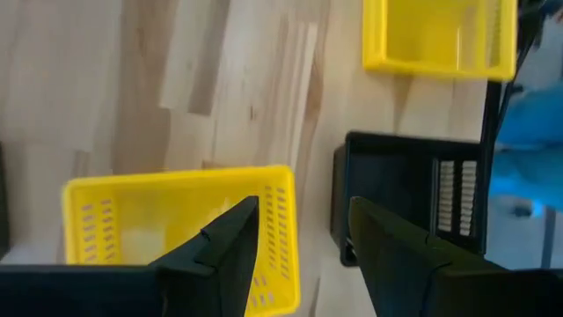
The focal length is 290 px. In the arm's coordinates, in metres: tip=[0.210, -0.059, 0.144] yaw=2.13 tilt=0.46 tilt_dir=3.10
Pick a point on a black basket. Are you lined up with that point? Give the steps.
Black basket: pixel (419, 176)
Spot straight below the gripper: (249, 185)
Offset right in the image: about 0.194 m
Offset up in the image: about 0.006 m
Image right, in the arm's axes = (cos(yaw), sin(yaw)) = (cos(2.13), sin(2.13)) = (-0.531, 0.848)
Image up, in the arm's axes = (-sin(yaw), cos(yaw)) = (-0.848, -0.531)
Move = offset right * image right + offset up * image up = 0.194 * (-0.531, 0.848) + 0.006 * (-0.848, -0.531) = (-0.108, 0.161) m
New position = tip + move = (0.210, -0.059) + (-0.108, 0.161) = (0.102, 0.102) m
Length of the move = sqrt((-0.108)^2 + 0.161^2) = 0.194 m
Lined up (within 0.02 m)? 0.194 >= 0.02, so no
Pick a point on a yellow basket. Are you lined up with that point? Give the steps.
Yellow basket: pixel (446, 38)
Spot straight below the gripper: (249, 185)
Offset right in the image: about 0.230 m
Offset up in the image: about 0.168 m
Image right, in the arm's axes = (cos(yaw), sin(yaw)) = (cos(2.13), sin(2.13)) = (-0.531, 0.848)
Image up, in the arm's axes = (-sin(yaw), cos(yaw)) = (-0.848, -0.531)
Move = offset right * image right + offset up * image up = 0.230 * (-0.531, 0.848) + 0.168 * (-0.848, -0.531) = (-0.265, 0.106) m
New position = tip + move = (0.210, -0.059) + (-0.265, 0.106) = (-0.055, 0.047) m
Length of the move = sqrt((-0.265)^2 + 0.106^2) = 0.285 m
Lined up (within 0.02 m)? 0.285 >= 0.02, so no
